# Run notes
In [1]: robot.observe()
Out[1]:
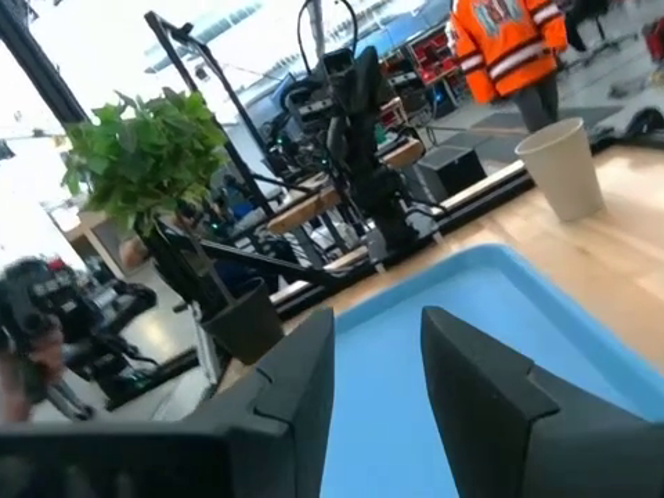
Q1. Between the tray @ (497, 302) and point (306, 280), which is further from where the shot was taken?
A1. point (306, 280)

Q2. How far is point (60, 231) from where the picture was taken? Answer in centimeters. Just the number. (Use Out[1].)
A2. 448.3

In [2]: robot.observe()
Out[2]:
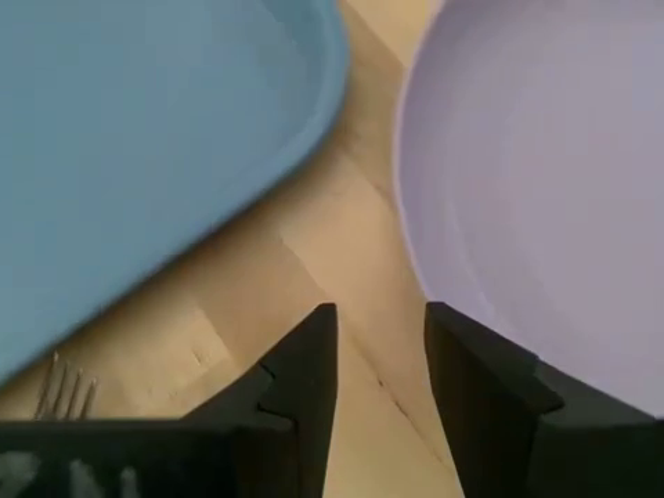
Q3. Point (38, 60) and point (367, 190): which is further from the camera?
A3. point (38, 60)

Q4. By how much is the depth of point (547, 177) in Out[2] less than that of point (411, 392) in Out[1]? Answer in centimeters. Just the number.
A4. 22.5

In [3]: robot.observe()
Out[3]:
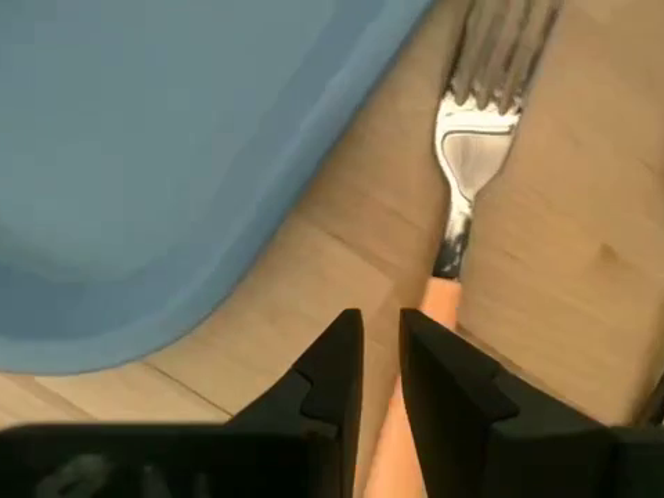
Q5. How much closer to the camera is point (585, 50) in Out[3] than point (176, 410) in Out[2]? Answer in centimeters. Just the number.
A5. 6.6

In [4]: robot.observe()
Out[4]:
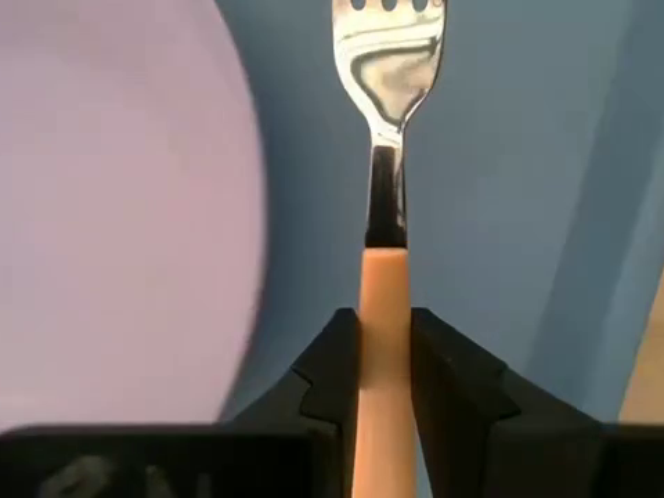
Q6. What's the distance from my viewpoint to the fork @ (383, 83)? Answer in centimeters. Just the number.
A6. 9.5

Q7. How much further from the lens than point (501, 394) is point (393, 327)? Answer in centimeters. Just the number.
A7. 2.9

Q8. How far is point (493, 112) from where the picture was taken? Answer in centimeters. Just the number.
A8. 14.7

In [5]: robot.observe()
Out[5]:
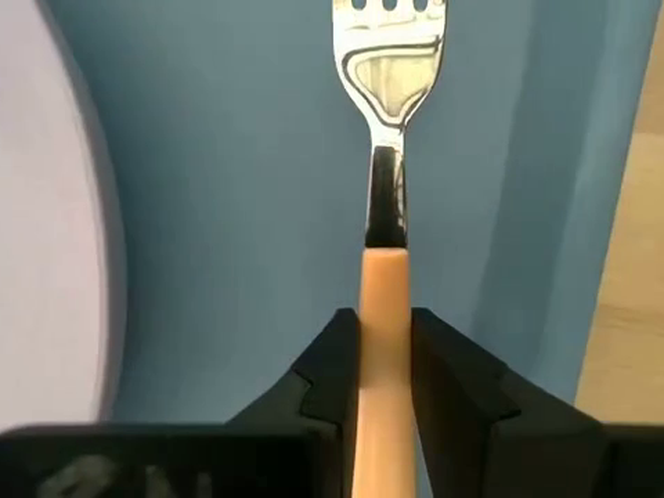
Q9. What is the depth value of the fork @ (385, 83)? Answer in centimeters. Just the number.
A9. 9.5

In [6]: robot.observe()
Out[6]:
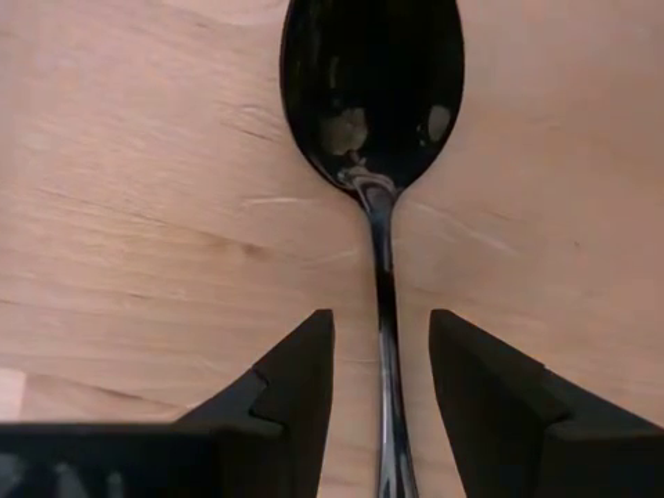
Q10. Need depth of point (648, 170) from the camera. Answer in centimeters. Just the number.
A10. 10.8

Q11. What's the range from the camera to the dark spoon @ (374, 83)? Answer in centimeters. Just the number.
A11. 10.1

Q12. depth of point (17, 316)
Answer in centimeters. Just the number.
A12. 11.3

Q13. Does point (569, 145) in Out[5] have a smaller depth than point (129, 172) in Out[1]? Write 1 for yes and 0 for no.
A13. 1

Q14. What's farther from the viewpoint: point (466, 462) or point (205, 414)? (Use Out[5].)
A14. point (205, 414)

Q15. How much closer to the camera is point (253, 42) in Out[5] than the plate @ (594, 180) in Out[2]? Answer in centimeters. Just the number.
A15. 7.0

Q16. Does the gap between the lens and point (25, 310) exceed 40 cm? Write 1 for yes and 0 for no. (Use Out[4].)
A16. 0

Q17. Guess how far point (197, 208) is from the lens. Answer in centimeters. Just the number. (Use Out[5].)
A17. 13.0

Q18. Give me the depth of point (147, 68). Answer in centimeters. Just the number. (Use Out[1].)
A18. 404.4

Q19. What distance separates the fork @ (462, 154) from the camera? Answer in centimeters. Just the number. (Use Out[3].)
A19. 12.8

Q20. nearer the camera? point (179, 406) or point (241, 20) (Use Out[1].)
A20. point (179, 406)

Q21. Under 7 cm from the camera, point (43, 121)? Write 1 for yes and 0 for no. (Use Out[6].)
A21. 0

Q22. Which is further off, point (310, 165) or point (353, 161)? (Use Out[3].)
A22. point (353, 161)

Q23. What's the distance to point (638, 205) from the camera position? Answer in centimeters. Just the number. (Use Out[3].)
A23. 13.1

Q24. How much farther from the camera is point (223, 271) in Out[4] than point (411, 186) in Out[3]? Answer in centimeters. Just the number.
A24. 4.2

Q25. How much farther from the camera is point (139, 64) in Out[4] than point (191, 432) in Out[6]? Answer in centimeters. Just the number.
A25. 15.0

